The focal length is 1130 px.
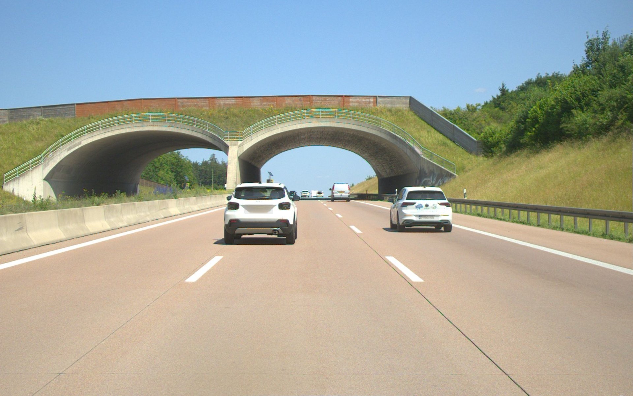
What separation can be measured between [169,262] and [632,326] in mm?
10715

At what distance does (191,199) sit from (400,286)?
43.9 metres

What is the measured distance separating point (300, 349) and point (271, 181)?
16.2 m

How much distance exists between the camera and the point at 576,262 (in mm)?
21350

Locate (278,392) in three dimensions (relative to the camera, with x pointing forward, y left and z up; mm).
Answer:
(8137, 258, -1416)

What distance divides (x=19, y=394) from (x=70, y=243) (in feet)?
62.7

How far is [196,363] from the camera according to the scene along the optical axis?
9.49 meters

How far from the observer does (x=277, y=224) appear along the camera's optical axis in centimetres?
2575

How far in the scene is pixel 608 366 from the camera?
30.8 feet

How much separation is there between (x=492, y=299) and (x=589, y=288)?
2.37 metres

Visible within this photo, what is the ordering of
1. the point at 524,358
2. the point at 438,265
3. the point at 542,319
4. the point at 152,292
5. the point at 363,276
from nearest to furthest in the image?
the point at 524,358 → the point at 542,319 → the point at 152,292 → the point at 363,276 → the point at 438,265

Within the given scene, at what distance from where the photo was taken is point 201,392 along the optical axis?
26.5ft

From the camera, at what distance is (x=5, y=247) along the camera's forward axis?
23378mm

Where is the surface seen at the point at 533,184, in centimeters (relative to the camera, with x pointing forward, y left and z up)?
(6768, -1312, 54)

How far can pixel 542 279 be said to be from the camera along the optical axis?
17.7 metres

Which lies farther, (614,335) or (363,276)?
(363,276)

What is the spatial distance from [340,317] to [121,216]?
2629 centimetres

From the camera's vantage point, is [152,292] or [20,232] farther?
[20,232]

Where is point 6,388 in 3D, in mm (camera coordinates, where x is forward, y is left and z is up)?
(8203, 2240, -1403)

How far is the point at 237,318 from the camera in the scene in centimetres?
1240

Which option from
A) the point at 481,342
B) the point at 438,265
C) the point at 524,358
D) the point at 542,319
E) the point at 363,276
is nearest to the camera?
the point at 524,358

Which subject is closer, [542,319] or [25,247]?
[542,319]

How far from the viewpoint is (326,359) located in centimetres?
967
